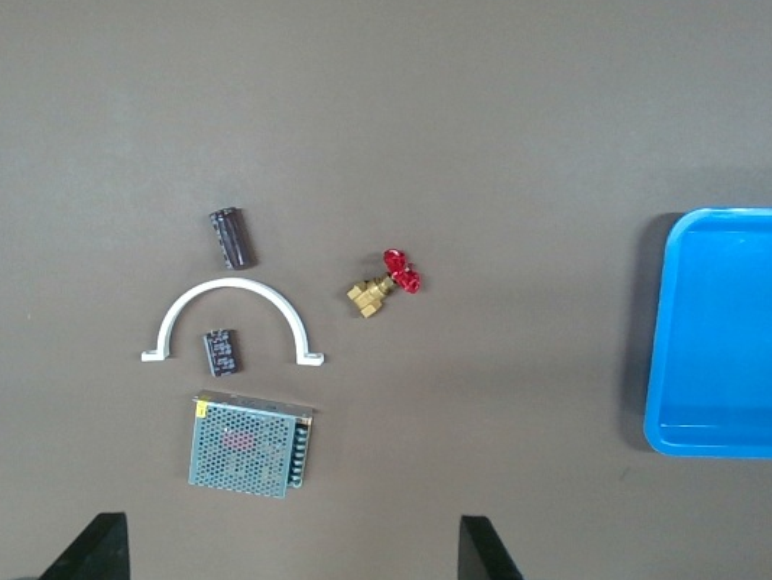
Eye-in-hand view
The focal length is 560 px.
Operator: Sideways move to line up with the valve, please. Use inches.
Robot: Best guess: 2.0 inches right.
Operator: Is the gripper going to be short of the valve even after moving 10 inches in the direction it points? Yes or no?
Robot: yes
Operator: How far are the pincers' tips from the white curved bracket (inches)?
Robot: That's about 17.5 inches.
